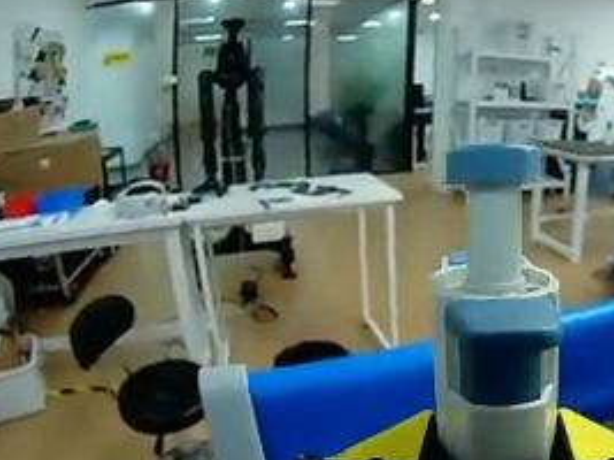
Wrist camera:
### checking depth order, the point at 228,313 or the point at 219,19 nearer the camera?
the point at 228,313

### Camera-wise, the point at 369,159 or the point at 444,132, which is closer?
The point at 444,132 is closer to the camera.

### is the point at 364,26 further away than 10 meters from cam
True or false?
false

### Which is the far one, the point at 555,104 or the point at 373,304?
The point at 555,104, it's more distant.

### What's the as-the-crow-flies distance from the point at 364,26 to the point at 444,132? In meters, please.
They're about 1.83 meters apart.

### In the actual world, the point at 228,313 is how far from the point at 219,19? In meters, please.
Around 3.93 meters, point to point.

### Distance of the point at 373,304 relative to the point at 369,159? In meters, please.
Around 3.61 meters, point to point.

